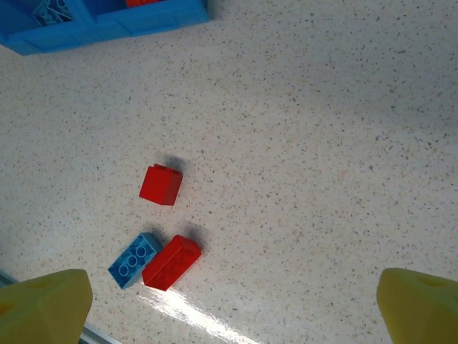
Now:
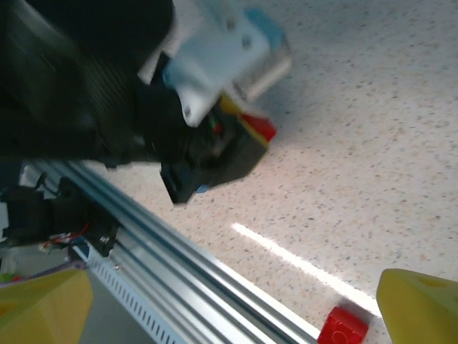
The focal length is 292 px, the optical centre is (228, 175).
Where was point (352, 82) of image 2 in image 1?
[262, 191]
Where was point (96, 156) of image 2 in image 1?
moved
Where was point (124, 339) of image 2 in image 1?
out of view
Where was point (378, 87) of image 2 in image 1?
[283, 197]
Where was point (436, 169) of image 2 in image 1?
[328, 265]
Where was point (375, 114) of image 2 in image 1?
[282, 218]
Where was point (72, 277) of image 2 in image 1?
on the gripper
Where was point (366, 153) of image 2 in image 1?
[277, 250]
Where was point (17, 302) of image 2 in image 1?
on the gripper
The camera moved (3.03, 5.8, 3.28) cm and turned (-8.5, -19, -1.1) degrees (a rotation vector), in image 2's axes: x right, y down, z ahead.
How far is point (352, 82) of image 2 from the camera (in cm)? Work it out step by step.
Same point in image 1: (262, 191)
Lens distortion: small
Corrected for the turn = (262, 191) rotated by (8.5, 19, 1.1) degrees = (369, 148)
Disparity in y = 148 - 82 = 66 px
Pixels from centre = 148 - 175 = -27 px
Depth = (focal length × move down - pixels from centre × move ahead) / disparity = (292 × 5.8 - (-27) × 3.28) / 66 = (1693.6 - (-88.56)) / 66 = 1782.16 / 66 = 27.0 cm
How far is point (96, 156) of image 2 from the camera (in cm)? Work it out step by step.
Same point in image 1: it moved, so can't triangulate
Estimated depth ≈ 16.6 cm
